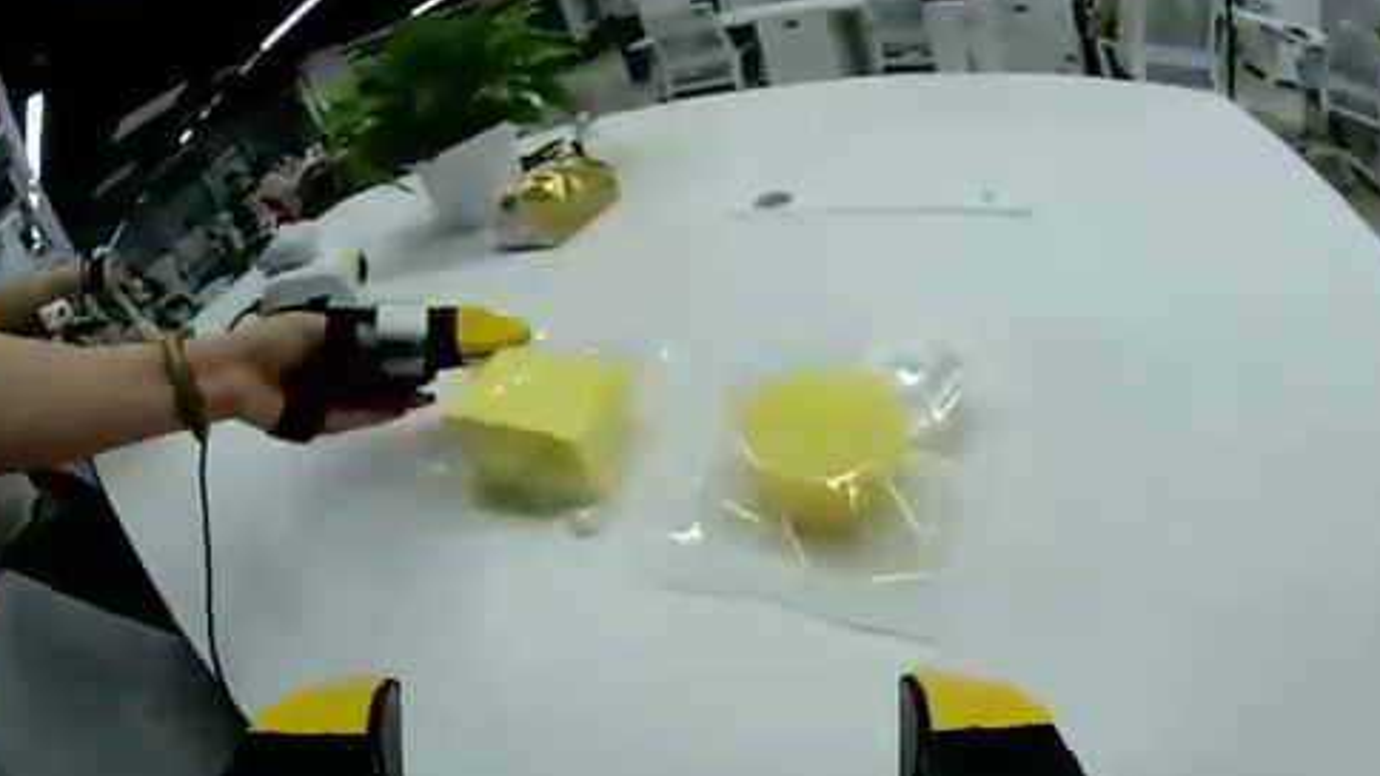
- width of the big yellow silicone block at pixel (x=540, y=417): 0.105 m
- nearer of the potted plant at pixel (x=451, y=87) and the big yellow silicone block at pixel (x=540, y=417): the big yellow silicone block
